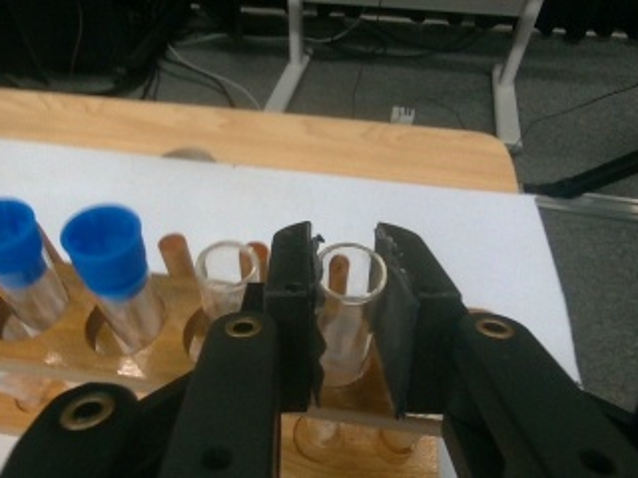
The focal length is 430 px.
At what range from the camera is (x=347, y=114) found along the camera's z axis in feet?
4.707

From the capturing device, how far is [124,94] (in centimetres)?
151.5

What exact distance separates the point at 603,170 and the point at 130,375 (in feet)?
4.024

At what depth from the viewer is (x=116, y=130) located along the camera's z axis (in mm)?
359

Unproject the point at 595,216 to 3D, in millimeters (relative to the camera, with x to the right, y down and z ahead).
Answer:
(731, -61, 1176)

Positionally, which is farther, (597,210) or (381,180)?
(597,210)

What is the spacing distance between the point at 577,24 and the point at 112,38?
1753 millimetres

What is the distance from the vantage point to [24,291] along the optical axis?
0.107 metres

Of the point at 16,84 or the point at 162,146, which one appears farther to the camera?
the point at 16,84

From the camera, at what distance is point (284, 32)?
184.5 centimetres

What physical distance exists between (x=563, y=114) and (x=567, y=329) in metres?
1.485

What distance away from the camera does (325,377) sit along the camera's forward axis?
0.300 feet

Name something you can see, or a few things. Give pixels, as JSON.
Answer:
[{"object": "uncapped glass tube", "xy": [347, 299]}]

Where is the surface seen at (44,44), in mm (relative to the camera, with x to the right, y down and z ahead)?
(-852, -605, 1296)

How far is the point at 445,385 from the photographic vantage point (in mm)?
79

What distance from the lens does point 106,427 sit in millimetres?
53

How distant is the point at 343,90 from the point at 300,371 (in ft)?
5.111

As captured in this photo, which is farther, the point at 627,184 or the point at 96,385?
the point at 627,184
